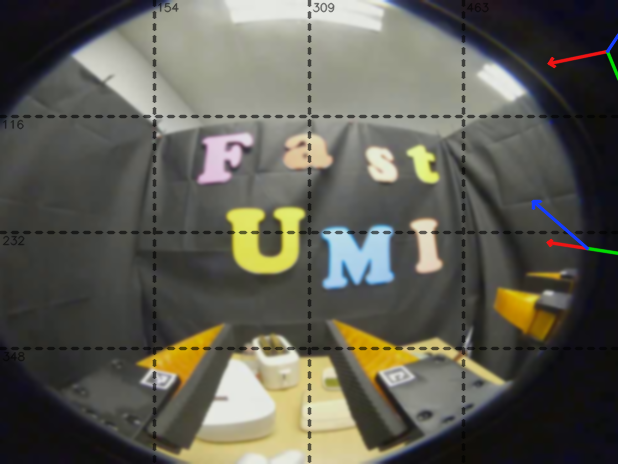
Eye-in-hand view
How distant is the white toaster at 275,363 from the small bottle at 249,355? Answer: 12.2 cm
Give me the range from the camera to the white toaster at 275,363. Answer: 54.7 cm
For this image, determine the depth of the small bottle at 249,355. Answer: 60.2 cm
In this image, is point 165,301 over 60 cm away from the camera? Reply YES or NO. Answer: YES
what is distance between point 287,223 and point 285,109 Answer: 209.6 cm
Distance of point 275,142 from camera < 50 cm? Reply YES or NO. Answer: NO
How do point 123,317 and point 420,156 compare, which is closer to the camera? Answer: Point 123,317
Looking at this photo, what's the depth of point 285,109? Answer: 215.3 cm
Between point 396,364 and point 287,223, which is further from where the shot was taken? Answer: Point 287,223
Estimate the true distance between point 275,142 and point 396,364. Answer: 115.2 cm
